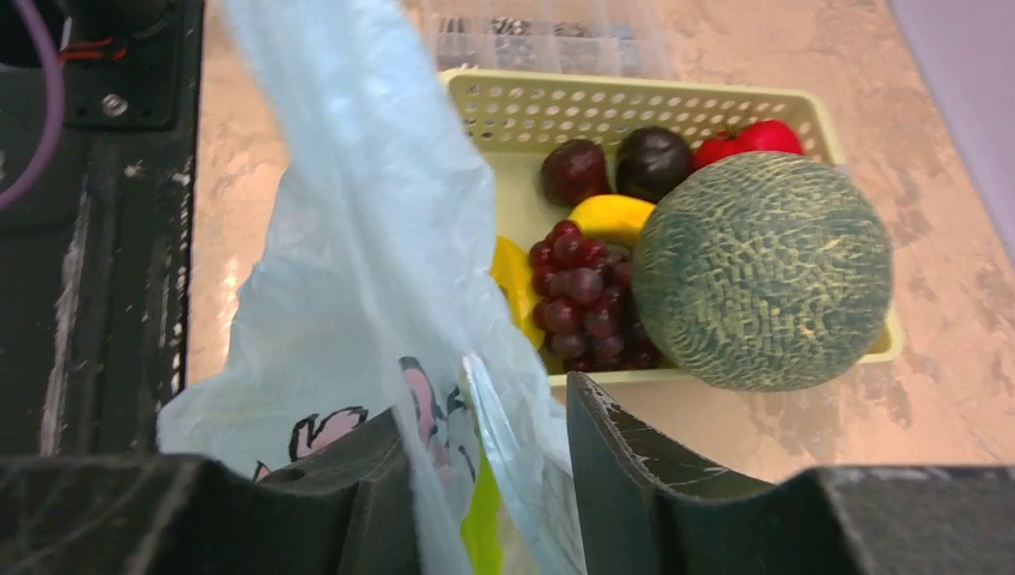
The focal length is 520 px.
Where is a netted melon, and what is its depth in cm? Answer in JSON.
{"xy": [763, 252], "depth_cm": 21.2}
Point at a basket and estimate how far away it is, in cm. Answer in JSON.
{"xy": [527, 110], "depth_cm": 37.5}
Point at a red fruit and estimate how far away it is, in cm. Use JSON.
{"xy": [561, 308], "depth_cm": 29.7}
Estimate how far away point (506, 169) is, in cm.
41.2
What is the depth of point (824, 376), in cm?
23.1
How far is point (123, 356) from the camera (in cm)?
31.5
